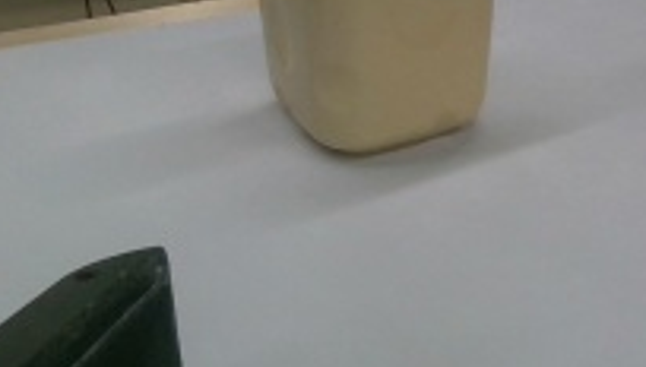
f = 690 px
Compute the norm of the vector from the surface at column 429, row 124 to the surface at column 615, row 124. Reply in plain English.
Just about 9.0 centimeters.
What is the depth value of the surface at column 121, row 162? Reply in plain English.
Looks like 30.2 centimeters.
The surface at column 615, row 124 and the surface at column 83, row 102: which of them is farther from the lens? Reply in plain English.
It would be the surface at column 83, row 102.
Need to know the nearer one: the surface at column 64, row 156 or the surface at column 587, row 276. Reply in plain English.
The nearer one is the surface at column 587, row 276.
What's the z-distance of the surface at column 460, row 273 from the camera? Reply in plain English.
Roughly 22.6 centimeters from the viewpoint.
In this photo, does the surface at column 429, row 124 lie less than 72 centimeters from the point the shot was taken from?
yes
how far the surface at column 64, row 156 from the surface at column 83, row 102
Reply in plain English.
That's roughly 5.2 centimeters.
